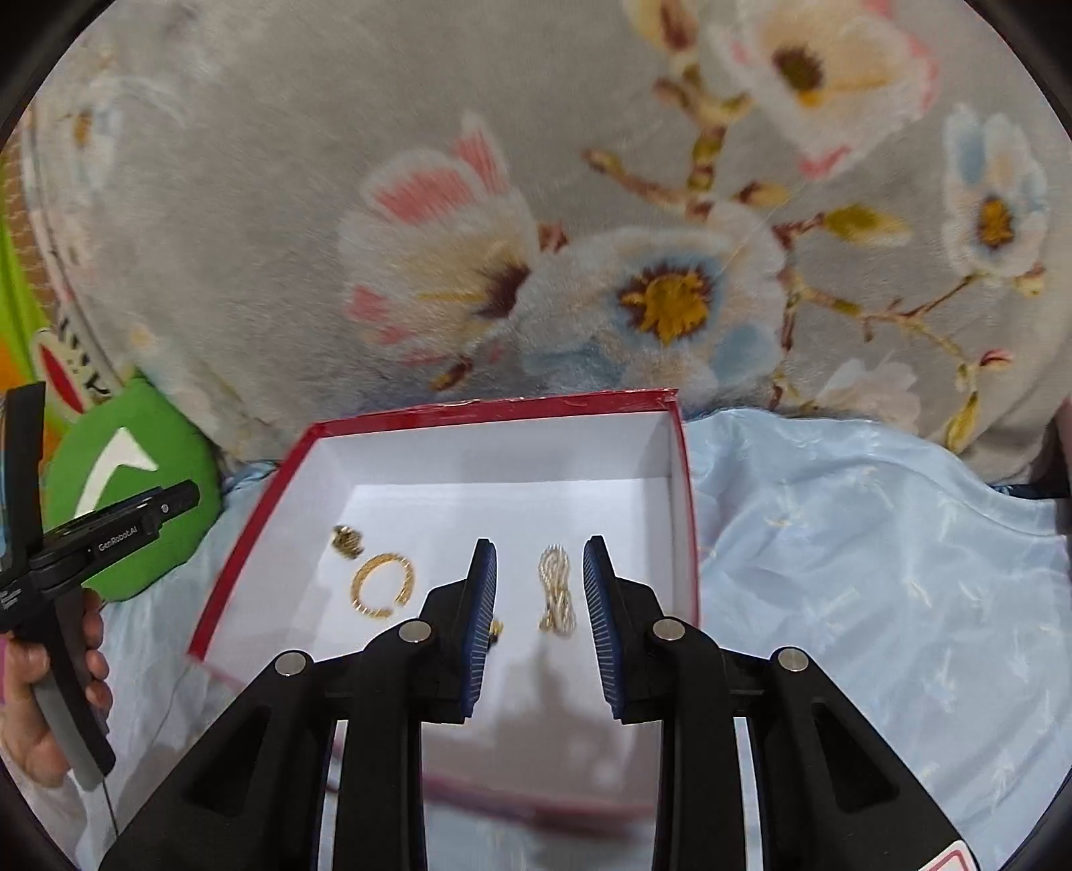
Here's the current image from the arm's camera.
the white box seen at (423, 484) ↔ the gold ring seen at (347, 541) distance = 0.091 metres
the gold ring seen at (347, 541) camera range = 0.344 metres
